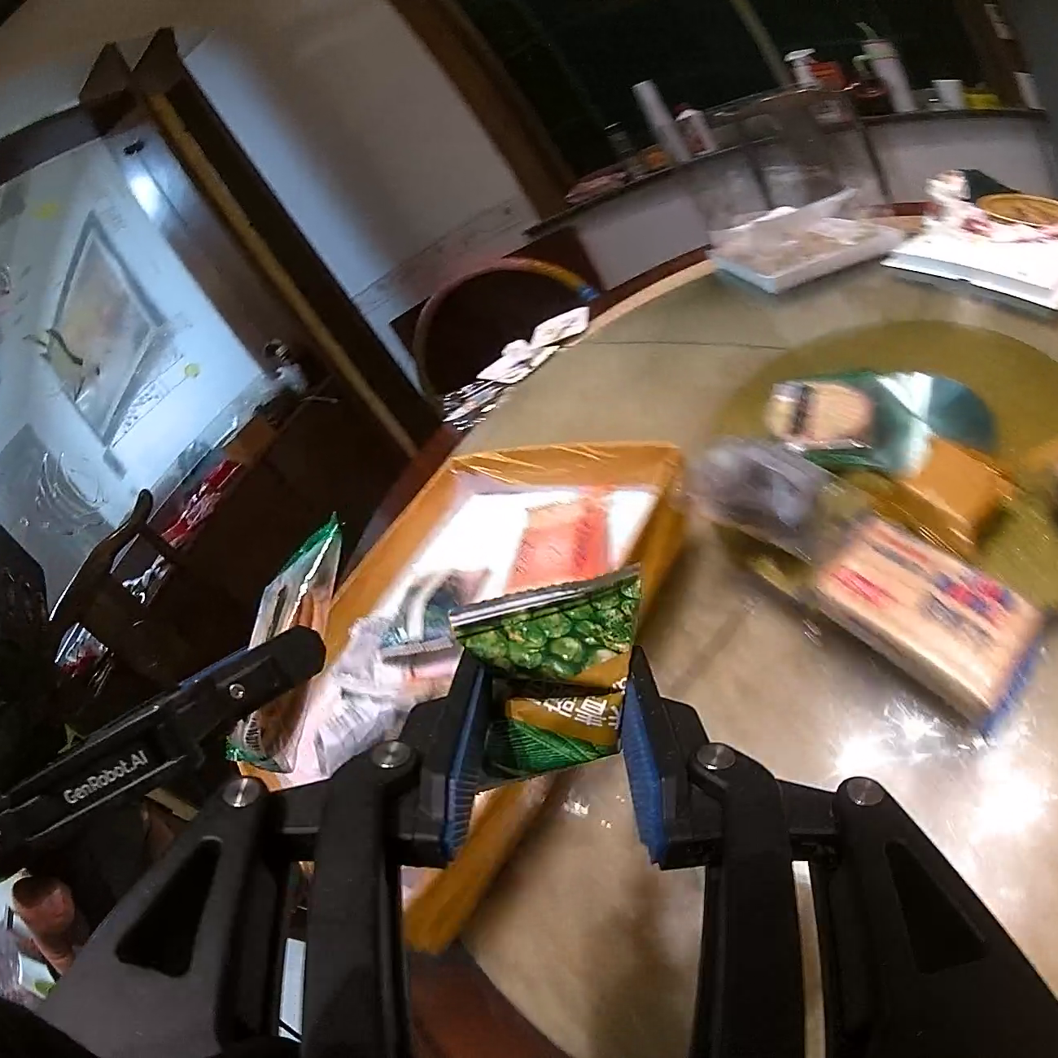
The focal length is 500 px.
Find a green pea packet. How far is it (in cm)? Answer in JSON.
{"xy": [556, 648], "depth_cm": 11.2}
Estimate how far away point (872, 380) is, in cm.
29.1
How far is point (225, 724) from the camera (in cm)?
12.3
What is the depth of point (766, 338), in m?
0.459
